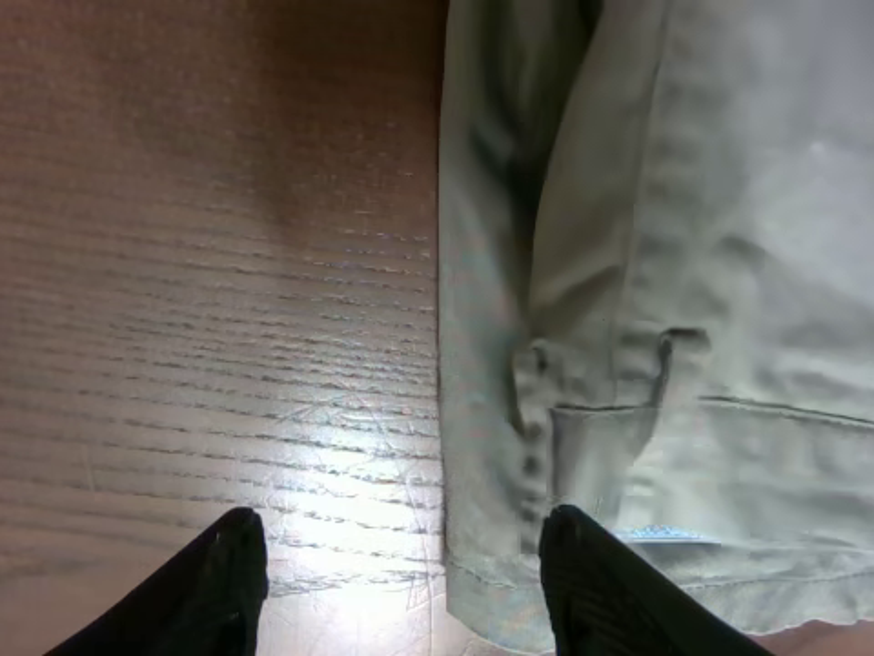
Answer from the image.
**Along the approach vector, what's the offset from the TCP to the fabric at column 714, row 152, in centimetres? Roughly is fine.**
8 cm

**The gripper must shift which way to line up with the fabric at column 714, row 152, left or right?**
right

